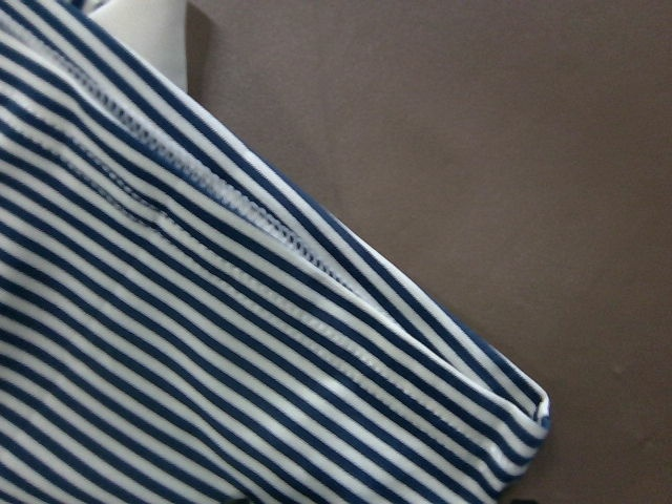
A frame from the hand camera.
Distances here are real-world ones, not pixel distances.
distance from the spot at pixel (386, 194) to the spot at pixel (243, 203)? Looks like 4.3 centimeters.
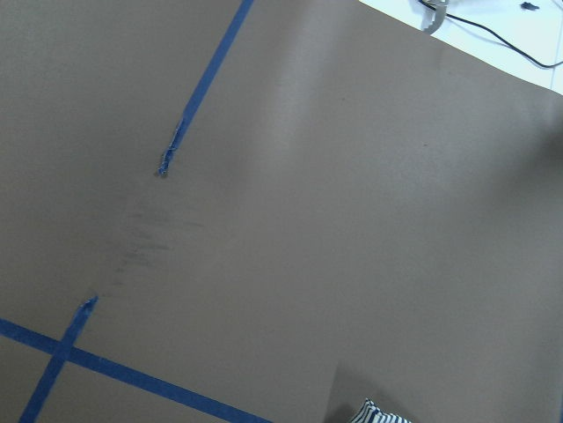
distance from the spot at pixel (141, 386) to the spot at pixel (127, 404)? Looks like 1.4 centimeters.
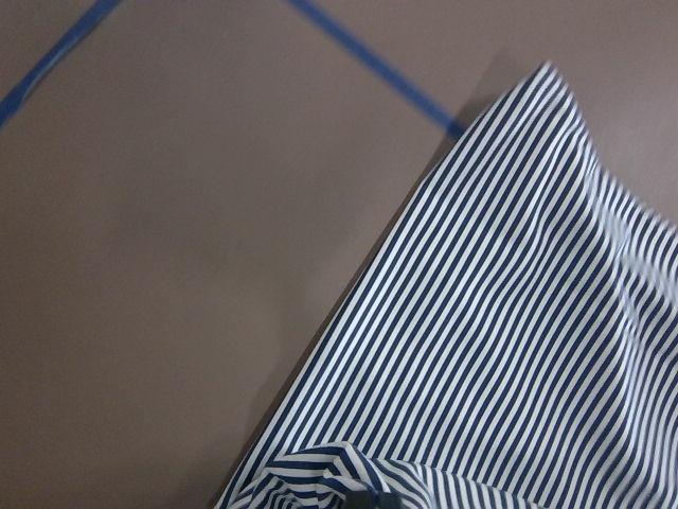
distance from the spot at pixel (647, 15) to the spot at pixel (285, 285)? Looks like 29.9 centimeters.
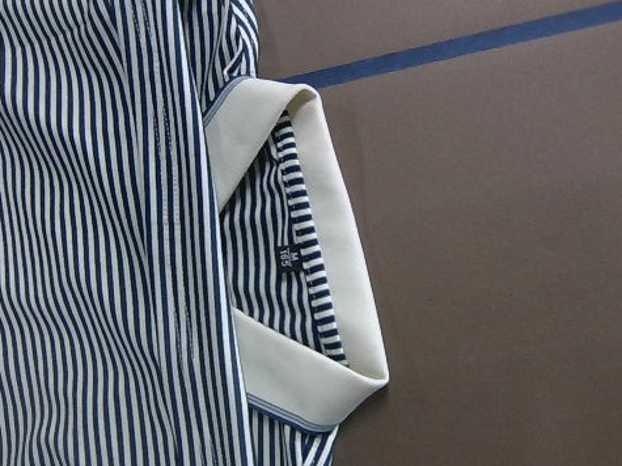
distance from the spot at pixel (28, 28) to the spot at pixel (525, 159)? Looks like 29.6 centimeters.
